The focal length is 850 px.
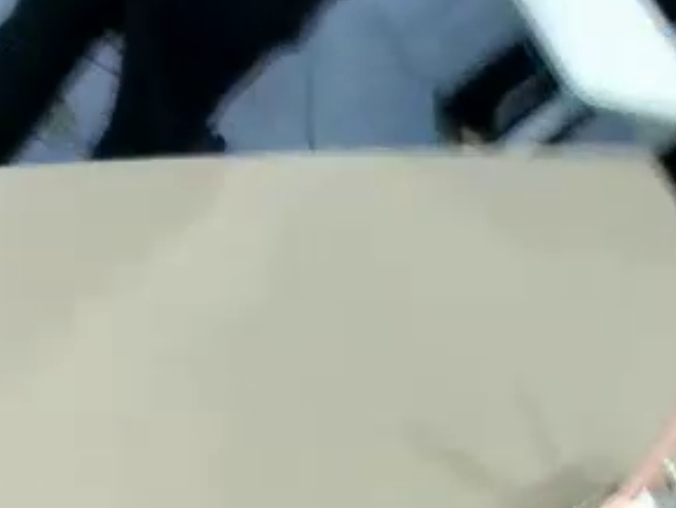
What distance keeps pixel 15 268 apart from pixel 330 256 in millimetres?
247

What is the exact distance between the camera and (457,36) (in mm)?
2984

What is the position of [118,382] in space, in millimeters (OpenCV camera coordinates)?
(-128, 73, 478)

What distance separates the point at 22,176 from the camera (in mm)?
512

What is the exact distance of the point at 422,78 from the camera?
2.669 metres

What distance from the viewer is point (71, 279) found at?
19.51 inches

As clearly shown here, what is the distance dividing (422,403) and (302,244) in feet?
0.484

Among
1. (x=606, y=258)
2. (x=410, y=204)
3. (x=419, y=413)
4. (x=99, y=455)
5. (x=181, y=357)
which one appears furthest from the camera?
(x=606, y=258)

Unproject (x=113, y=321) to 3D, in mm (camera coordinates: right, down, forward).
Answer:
(-135, 39, 498)

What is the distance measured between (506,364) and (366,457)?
0.196 m

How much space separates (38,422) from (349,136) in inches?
74.34

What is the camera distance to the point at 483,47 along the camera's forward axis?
307.2 centimetres

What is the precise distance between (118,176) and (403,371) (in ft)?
0.821

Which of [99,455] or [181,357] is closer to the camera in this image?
[99,455]

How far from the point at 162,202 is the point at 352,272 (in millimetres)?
158

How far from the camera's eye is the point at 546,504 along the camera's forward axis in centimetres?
64.1

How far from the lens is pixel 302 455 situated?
0.530 metres

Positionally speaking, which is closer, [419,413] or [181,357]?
[181,357]

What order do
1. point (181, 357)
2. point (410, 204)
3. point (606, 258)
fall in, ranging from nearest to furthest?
1. point (181, 357)
2. point (410, 204)
3. point (606, 258)

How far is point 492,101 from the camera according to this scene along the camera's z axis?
2.490 m

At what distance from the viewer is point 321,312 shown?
60.6cm

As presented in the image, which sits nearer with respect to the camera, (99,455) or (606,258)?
(99,455)

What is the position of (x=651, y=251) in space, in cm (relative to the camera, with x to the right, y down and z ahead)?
(38.4, -0.9, 99.5)
